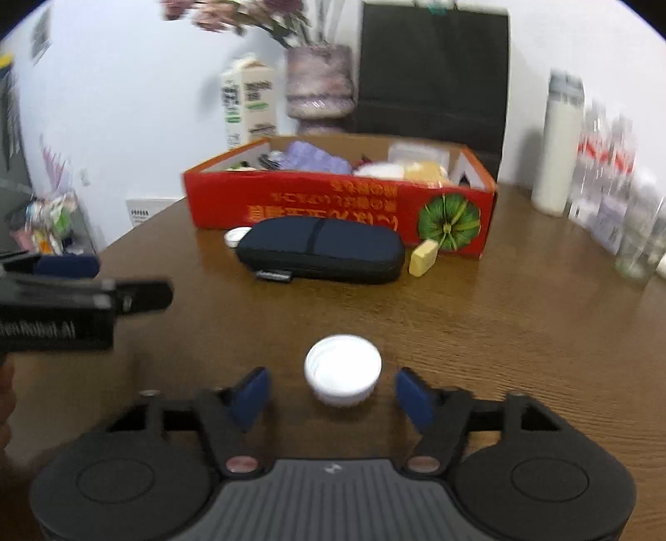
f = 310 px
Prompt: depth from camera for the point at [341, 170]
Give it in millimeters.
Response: I'd estimate 386 mm.

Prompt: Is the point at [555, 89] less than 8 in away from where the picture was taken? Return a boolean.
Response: False

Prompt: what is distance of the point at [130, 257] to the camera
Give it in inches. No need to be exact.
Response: The camera is 12 in from the point at [130, 257].

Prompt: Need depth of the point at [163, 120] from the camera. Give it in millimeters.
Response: Approximately 730 mm.

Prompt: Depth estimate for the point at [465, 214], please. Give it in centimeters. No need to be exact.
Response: Roughly 25 cm from the viewpoint.

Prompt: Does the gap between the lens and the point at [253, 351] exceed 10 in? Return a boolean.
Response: False

